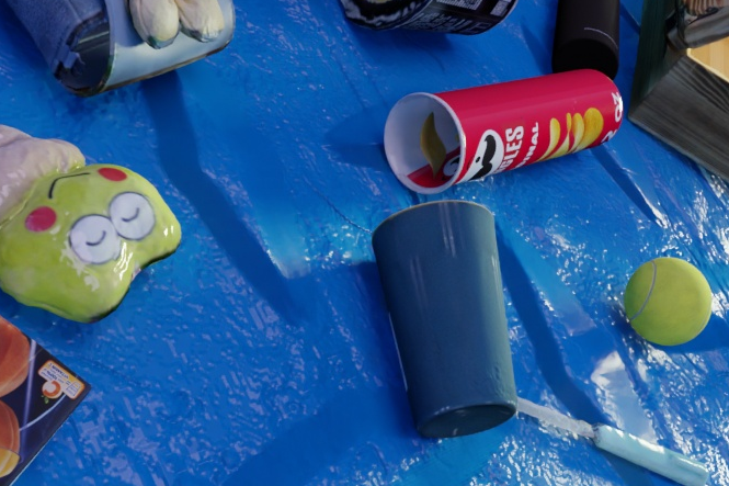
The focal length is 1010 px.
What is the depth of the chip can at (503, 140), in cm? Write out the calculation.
Opposite edges: (384, 149), (623, 114)
Actual size across the line of sight ≈ 18.4 cm
Size in pixels = √((623 − 384)² + (149 − 114)²) = 242 px
Depth = focal length × actual size / size in pixels = 1010 × 18.4 / 242 = 76.8 cm
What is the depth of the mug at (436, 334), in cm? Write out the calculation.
Opposite edges: (427, 202), (476, 432)
Actual size across the line of sight ≈ 13.9 cm
Size in pixels = √((476 − 427)² + (432 − 202)²) = 235 px
Depth = focal length × actual size / size in pixels = 1010 × 13.9 / 235 = 59.7 cm
